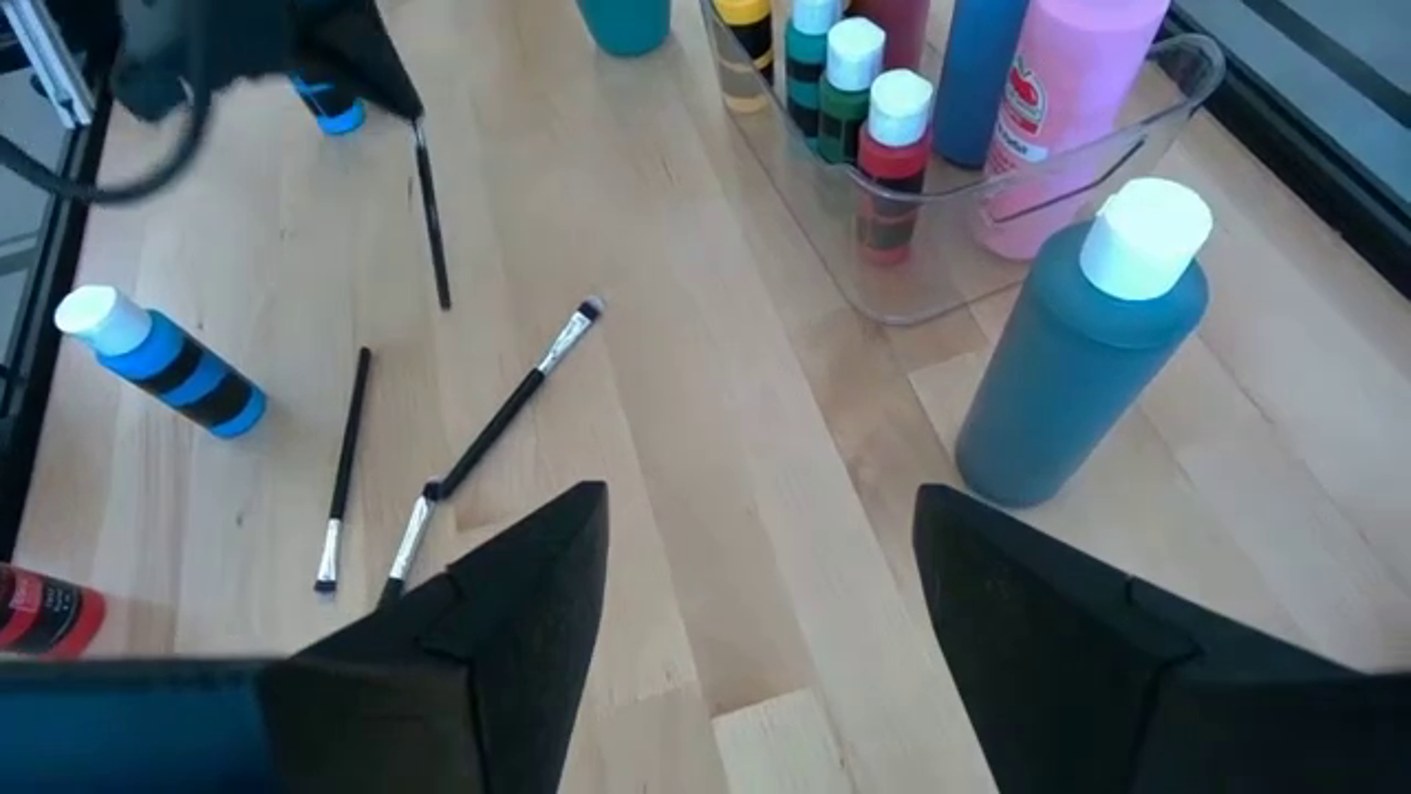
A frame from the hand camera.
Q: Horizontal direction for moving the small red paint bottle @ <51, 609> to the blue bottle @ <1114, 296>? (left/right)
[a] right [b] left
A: [a] right
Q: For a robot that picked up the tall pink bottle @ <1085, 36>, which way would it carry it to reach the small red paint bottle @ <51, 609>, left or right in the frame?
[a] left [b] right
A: [a] left
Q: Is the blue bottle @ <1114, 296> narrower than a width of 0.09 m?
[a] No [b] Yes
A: [b] Yes
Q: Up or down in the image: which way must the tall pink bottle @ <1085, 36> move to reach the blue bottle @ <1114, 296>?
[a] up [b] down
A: [b] down
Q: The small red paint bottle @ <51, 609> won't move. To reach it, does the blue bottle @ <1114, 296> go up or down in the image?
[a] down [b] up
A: [a] down
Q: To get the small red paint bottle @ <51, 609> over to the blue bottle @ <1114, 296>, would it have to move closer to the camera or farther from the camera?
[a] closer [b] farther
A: [a] closer
